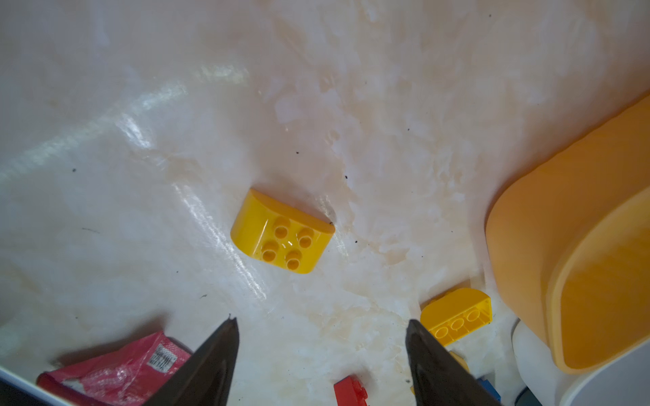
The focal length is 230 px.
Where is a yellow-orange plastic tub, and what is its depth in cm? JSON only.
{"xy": [567, 231], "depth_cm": 12.9}
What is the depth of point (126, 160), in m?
0.12
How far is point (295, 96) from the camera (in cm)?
12.8
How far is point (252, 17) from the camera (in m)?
0.11
